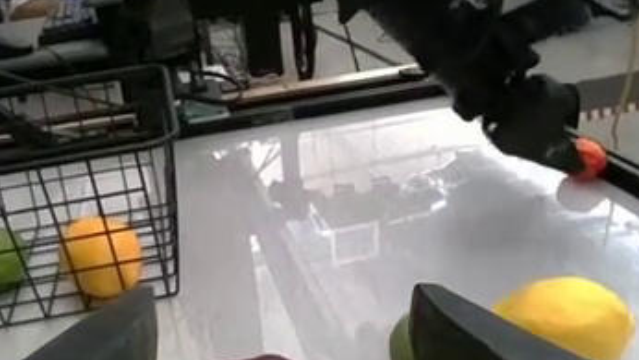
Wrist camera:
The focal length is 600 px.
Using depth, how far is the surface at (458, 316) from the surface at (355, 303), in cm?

30.5 cm

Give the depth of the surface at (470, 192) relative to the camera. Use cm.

53.0 cm

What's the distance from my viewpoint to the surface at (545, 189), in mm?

523 mm

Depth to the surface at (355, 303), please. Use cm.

39.2 cm

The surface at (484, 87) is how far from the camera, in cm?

46.3 cm

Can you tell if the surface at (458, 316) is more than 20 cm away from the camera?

No

